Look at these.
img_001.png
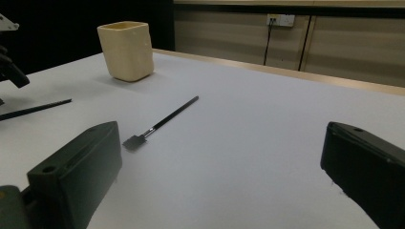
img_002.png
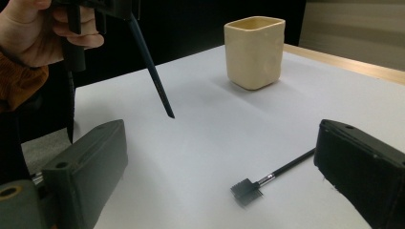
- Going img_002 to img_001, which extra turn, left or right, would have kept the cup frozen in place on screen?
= left
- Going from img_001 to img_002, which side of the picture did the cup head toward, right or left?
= right
